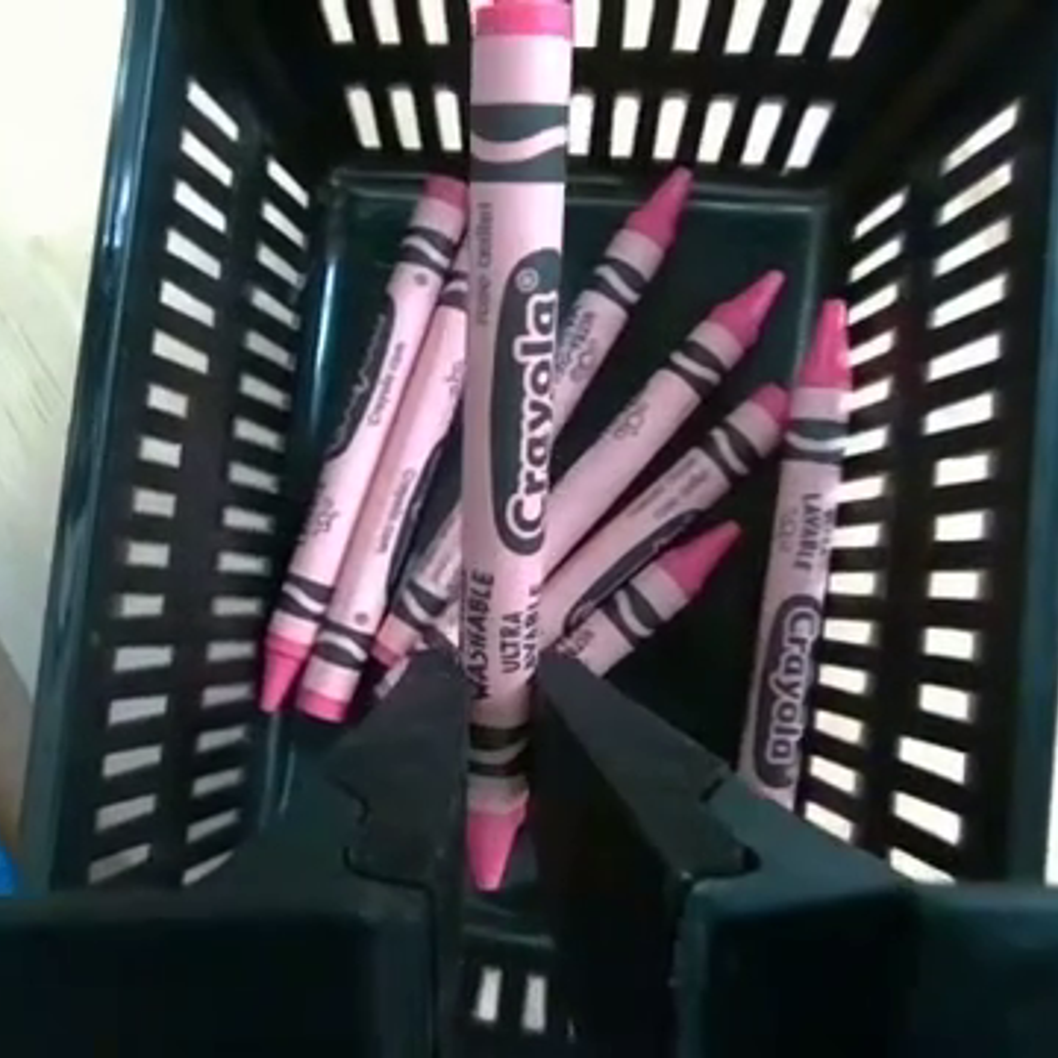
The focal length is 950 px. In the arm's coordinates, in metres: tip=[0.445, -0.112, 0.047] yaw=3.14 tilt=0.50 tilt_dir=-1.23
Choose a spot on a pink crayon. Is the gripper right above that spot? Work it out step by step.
Pink crayon: pixel (509, 442)
Where the gripper would land: (536, 673)
Gap right in the image ≈ 0.003 m
Gap up in the image ≈ 0.024 m
Image right, in the arm's axes = (cos(yaw), sin(yaw)) = (cos(3.14), sin(3.14)) = (-1.000, 0.002)
Image up, in the arm's axes = (-sin(yaw), cos(yaw)) = (-0.002, -1.000)
Move = gap right · image right + gap up · image up = 0.003 · (-1.000, 0.002) + 0.024 · (-0.002, -1.000) = (-0.003, -0.024) m
Goal = tip + move = (0.445, -0.112) + (-0.003, -0.024) = (0.442, -0.136) m
Length of the move = √((-0.003)² + (-0.024)²) = 0.024 m
Lined up (within 0.02 m)? 0.024 ≥ 0.02, so no
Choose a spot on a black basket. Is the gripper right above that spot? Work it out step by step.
Black basket: pixel (130, 512)
Where the gripper would land: (536, 673)
Gap right in the image ≈ -0.049 m
Gap up in the image ≈ 0.022 m
Image right, in the arm's axes = (cos(yaw), sin(yaw)) = (cos(3.14), sin(3.14)) = (-1.000, 0.002)
Image up, in the arm's axes = (-sin(yaw), cos(yaw)) = (-0.002, -1.000)
Move = gap right · image right + gap up · image up = -0.049 · (-1.000, 0.002) + 0.022 · (-0.002, -1.000) = (0.049, -0.022) m
Goal = tip + move = (0.445, -0.112) + (0.049, -0.022) = (0.494, -0.134) m
Length of the move = √(0.049² + (-0.022)²) = 0.054 m
Lined up (within 0.02 m)? 0.054 ≥ 0.02, so no
